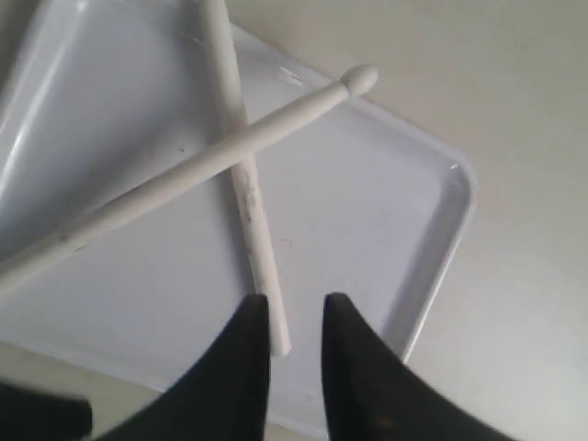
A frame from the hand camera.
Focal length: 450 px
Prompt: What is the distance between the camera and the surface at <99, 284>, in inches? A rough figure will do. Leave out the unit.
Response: 10

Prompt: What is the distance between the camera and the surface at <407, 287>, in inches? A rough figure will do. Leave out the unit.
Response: 11

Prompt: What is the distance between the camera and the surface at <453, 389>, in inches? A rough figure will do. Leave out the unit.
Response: 12

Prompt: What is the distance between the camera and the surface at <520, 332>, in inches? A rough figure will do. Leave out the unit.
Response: 12

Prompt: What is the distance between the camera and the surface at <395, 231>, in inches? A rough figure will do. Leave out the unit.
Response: 11

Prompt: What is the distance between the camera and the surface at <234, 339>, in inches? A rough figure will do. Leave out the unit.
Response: 4

